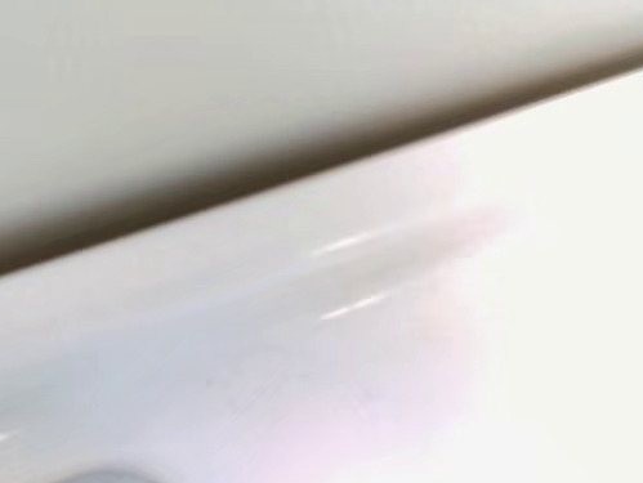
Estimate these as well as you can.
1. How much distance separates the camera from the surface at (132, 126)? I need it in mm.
304 mm
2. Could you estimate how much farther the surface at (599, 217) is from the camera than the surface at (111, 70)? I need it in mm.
75 mm
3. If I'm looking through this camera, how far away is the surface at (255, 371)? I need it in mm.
322 mm
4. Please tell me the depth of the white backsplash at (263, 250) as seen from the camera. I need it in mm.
329 mm
